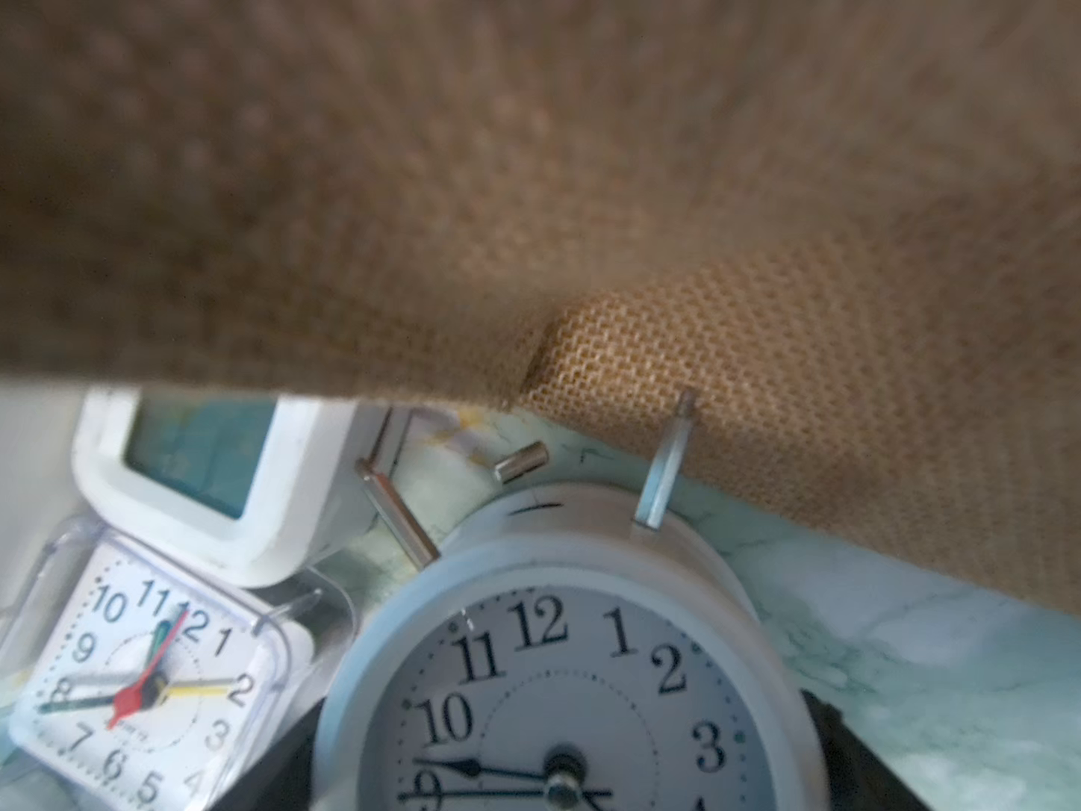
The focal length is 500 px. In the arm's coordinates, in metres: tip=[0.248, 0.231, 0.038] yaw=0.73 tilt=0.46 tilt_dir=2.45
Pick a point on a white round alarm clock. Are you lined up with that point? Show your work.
White round alarm clock: pixel (547, 774)
Going straight down, the gripper lands at: (546, 725)
Gap right in the picture ≈ 0.002 m
Gap up in the picture ≈ 0.002 m
Picture right, in the arm's axes = (cos(yaw), sin(yaw)) = (cos(0.73), sin(0.73)) = (0.745, 0.667)
Picture up, in the arm's axes = (-sin(yaw), cos(yaw)) = (-0.667, 0.745)
Move = gap right × picture right + gap up × picture up = 0.002 × (0.745, 0.667) + 0.002 × (-0.667, 0.745) = (0.000, 0.003) m
Target = tip + move = (0.248, 0.231) + (0.000, 0.003) = (0.248, 0.234) m
Length of the move = √(0.000² + 0.003²) = 0.003 m
Lined up (within 0.02 m)? 0.003 < 0.02, so yes
